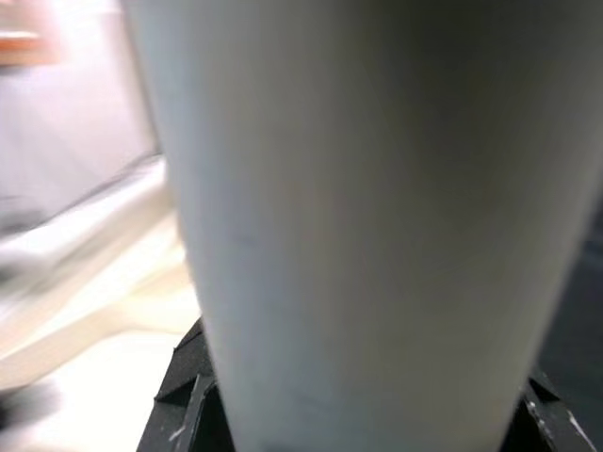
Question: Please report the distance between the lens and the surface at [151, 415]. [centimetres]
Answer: 6.5 cm

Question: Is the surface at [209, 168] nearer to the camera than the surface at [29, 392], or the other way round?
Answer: the surface at [209, 168]

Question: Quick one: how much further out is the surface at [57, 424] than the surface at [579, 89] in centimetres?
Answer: 21.8 cm

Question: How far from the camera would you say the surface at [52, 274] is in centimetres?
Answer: 35.8 cm

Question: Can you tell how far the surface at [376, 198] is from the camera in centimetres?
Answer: 4.4 cm

